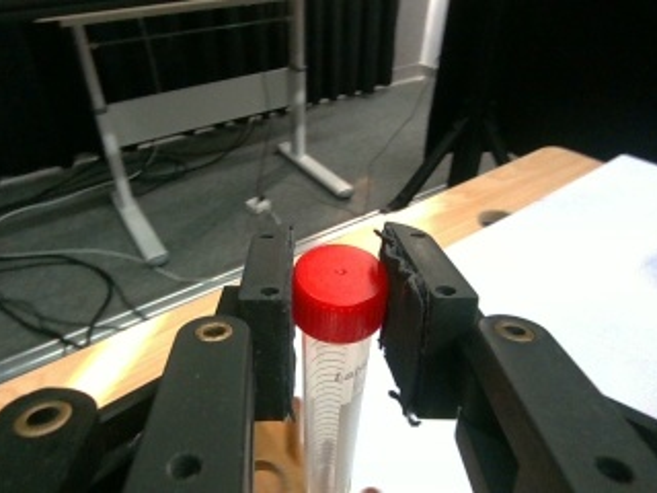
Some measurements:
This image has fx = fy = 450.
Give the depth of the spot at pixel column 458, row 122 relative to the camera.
Roughly 159 cm
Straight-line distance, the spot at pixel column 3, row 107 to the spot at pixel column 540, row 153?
Roughly 185 cm
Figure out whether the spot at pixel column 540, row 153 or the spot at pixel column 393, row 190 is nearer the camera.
The spot at pixel column 540, row 153
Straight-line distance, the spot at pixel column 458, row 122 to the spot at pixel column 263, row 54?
Roughly 102 cm
